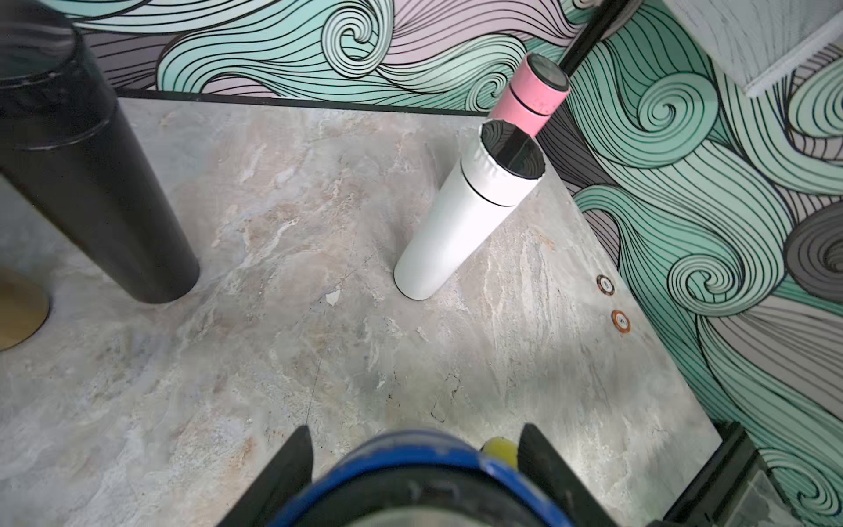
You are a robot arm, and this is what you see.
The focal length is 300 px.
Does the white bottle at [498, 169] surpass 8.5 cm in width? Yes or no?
no
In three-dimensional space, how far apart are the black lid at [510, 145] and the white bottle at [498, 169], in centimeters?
Estimated: 3.0 cm.
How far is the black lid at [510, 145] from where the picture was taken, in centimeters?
23.4 cm, roughly.
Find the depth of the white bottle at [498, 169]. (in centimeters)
21.9 cm, roughly.
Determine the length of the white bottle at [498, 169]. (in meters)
About 0.226 m.
